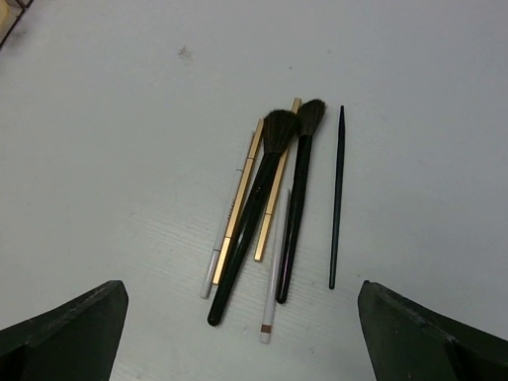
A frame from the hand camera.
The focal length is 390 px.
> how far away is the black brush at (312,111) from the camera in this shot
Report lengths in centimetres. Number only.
32.9
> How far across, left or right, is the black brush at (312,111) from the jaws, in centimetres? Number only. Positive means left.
-6.0
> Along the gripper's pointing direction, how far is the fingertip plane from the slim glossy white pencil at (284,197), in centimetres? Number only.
15.5
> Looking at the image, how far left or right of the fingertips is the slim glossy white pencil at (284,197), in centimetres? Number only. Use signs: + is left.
-3.6
